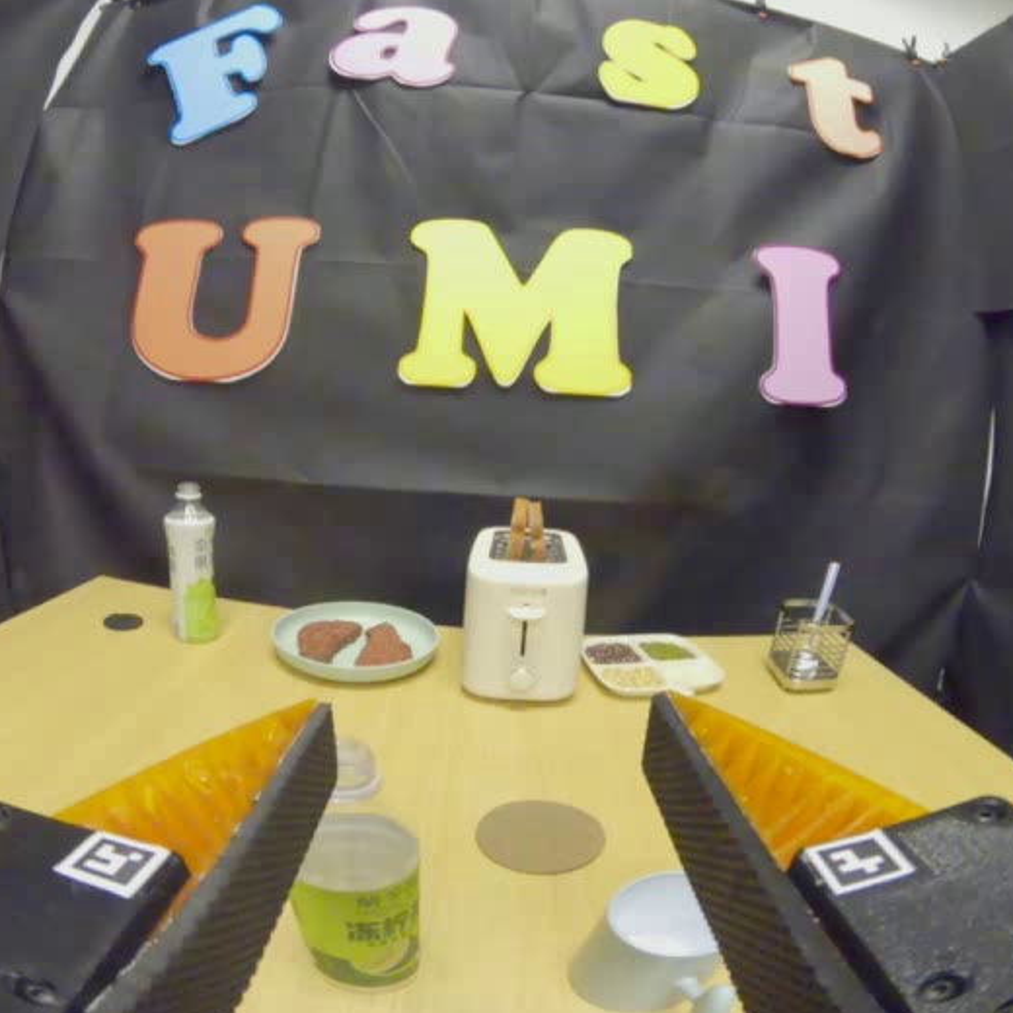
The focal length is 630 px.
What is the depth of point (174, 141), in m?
0.829
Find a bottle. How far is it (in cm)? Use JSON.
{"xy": [189, 523], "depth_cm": 62.3}
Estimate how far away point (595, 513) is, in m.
0.888
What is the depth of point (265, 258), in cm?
85.3
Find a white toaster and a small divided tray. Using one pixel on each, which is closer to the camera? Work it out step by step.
White toaster: at (519, 591), depth ≈ 58.2 cm
Small divided tray: at (647, 665), depth ≈ 66.9 cm
Comparison: 58.2 < 66.9
Answer: white toaster
